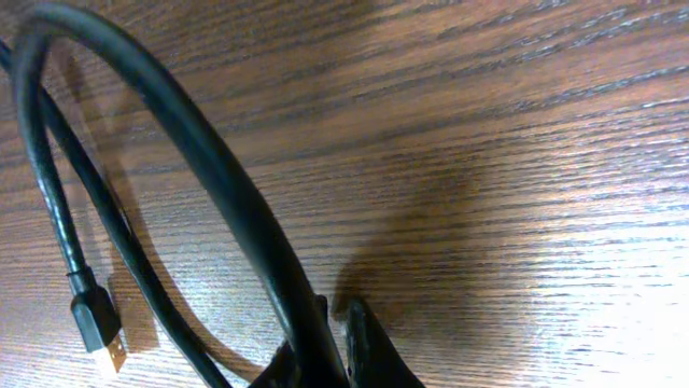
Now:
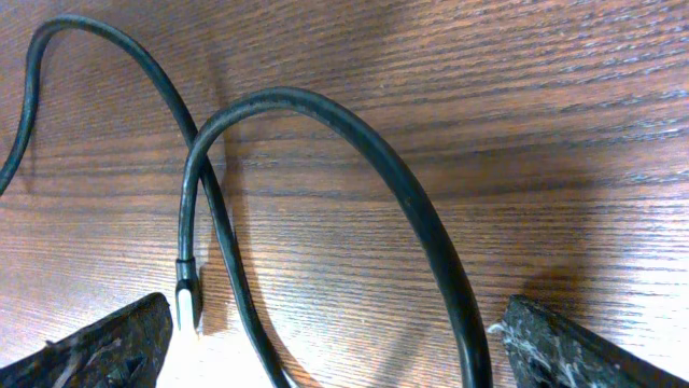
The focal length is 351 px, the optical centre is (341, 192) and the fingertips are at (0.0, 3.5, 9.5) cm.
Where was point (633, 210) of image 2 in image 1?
[520, 142]
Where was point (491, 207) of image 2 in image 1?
[379, 156]
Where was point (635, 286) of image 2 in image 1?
[529, 224]
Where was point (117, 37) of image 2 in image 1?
out of view
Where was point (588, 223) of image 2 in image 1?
[477, 162]
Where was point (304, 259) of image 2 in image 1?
[199, 239]
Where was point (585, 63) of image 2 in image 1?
out of view
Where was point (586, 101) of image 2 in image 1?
[461, 23]
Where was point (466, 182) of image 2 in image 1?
[349, 131]
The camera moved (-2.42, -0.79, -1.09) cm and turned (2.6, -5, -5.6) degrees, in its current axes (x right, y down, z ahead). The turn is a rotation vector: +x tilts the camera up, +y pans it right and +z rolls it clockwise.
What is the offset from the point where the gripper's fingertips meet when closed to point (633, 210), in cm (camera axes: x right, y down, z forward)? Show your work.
Same point in image 1: (520, 142)
Lens distortion: small
With the camera's turn undone = (520, 142) rotated by (-2.6, 5, 5.6) degrees = (563, 176)
Disparity in x = 563 − 633 = -70 px
Pixels from centre = 563 − 341 = 222 px
Depth = (focal length × move right − pixels from centre × move ahead) / disparity = (351 × (-2.42) − 222 × (-1.09)) / (-70) = (-849.42 − (-241.98)) / (-70) = -607.44 / (-70) = 8.7 cm
Right of the camera = (x − centre x) × depth / focal length = (633 − 341) × 8.7 / 351 = 7.2 cm
Down from the camera = (y − centre y) × depth / focal length = (210 − 192) × 8.7 / 351 = 0.4 cm
Offset = (right, down, depth) − fingertips = (7.2, 0.4, 8.7) − (0.0, 3.5, 9.5) = (7.2, -3.1, -0.8) cm
Between the fingers? no
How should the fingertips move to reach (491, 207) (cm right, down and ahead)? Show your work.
Same point in image 1: (379, 156)
Lens distortion: small
With the camera's turn undone = (379, 156) rotated by (-2.6, 5, 5.6) degrees = (413, 177)
Disparity in x = 413 − 491 = -78 px
Pixels from centre = 413 − 341 = 72 px
Depth = (focal length × move right − pixels from centre × move ahead) / disparity = (351 × (-2.42) − 72 × (-1.09)) / (-78) = (-849.42 − (-78.48)) / (-78) = -770.94 / (-78) = 9.9 cm
Right of the camera = (x − centre x) × depth / focal length = (491 − 341) × 9.9 / 351 = 4.2 cm
Down from the camera = (y − centre y) × depth / focal length = (207 − 192) × 9.9 / 351 = 0.4 cm
Offset = (right, down, depth) − fingertips = (4.2, 0.4, 9.9) − (0.0, 3.5, 9.5) = (4.2, -3.1, 0.4) cm
Between the fingers? no
